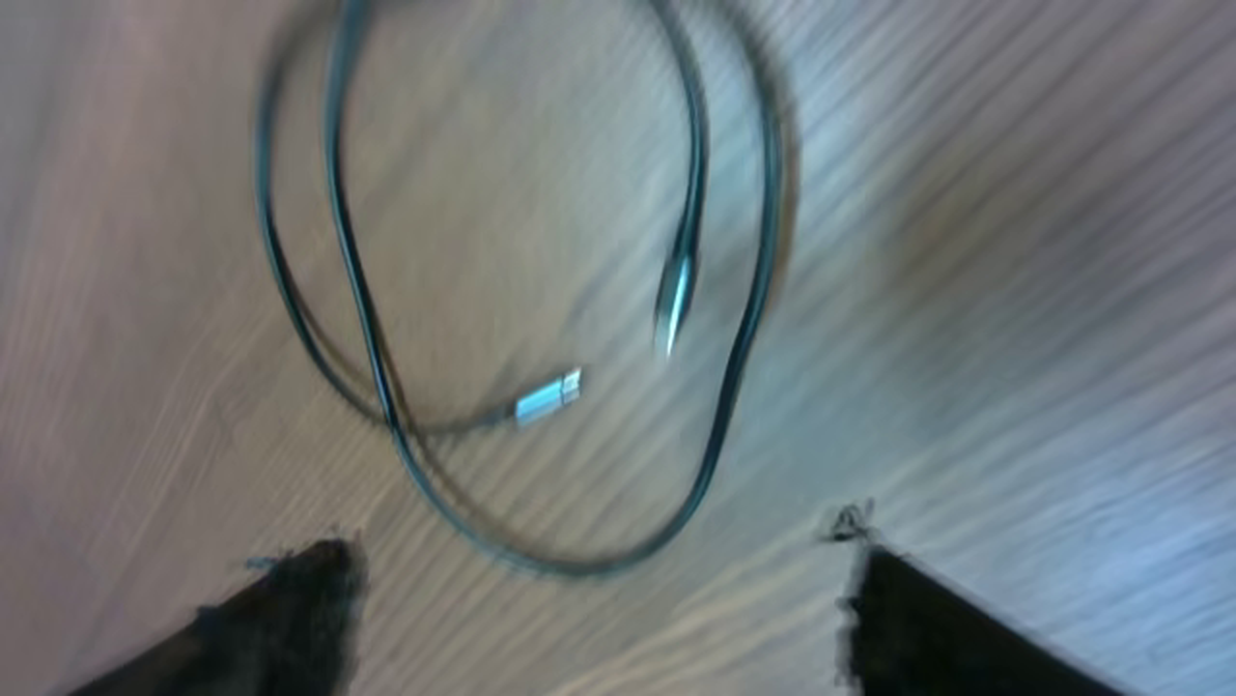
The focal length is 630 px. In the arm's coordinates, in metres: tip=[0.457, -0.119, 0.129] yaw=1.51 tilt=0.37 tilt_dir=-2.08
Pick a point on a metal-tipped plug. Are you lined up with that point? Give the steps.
Metal-tipped plug: at (676, 292)
Spot straight below the gripper: (740, 349)
Error right in the image ≈ -0.024 m
Error up in the image ≈ 0.018 m
Image right, in the arm's axes = (cos(yaw), sin(yaw)) = (cos(1.51), sin(1.51)) = (0.061, 0.998)
Image up, in the arm's axes = (-sin(yaw), cos(yaw)) = (-0.998, 0.061)
Move = error right × image right + error up × image up = -0.024 × (0.061, 0.998) + 0.018 × (-0.998, 0.061) = (-0.019, -0.023) m
Target = tip + move = (0.457, -0.119) + (-0.019, -0.023) = (0.438, -0.142) m
Distance to move = √((-0.019)² + (-0.023)²) = 0.030 m
Lined up (within 0.02 m)? 0.030 ≥ 0.02, so no
